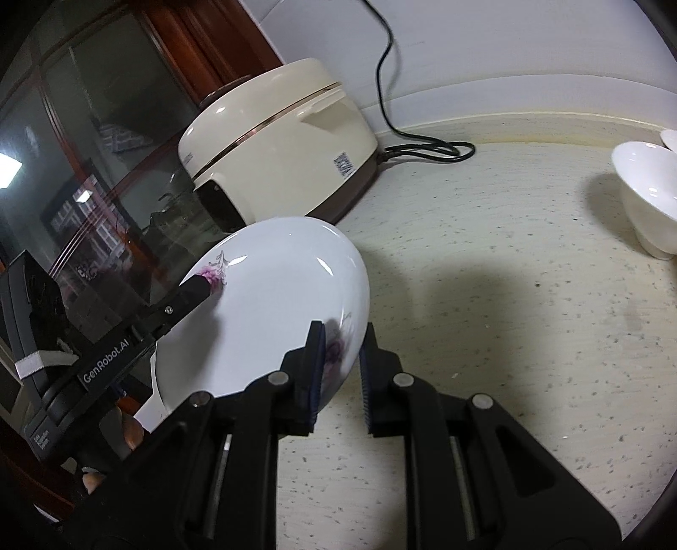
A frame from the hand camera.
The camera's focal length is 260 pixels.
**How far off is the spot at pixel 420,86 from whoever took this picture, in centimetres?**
Approximately 31.4 centimetres

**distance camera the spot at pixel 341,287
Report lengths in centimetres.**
Approximately 13.5 centimetres

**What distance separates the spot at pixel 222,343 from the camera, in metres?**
Approximately 0.153 metres

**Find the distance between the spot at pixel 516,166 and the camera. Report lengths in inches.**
Approximately 9.3 inches

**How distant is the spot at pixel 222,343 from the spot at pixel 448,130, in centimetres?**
Approximately 39.8 centimetres

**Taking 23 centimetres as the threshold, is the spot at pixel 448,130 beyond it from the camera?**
Yes

